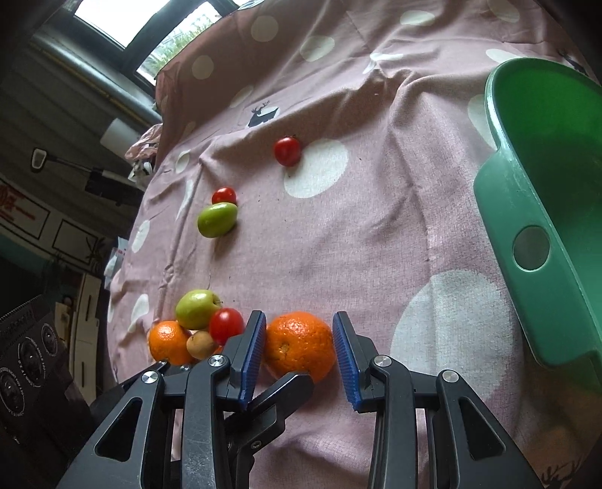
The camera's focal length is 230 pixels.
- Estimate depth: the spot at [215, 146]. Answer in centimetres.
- approximately 26.6 cm
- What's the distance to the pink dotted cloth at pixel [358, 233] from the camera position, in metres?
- approximately 0.155 m
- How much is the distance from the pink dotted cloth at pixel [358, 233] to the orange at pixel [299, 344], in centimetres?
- approximately 8.4 cm
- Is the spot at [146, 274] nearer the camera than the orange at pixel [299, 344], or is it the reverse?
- the orange at pixel [299, 344]
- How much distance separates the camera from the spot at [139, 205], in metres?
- approximately 1.119 m
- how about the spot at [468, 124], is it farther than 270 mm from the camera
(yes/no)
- no
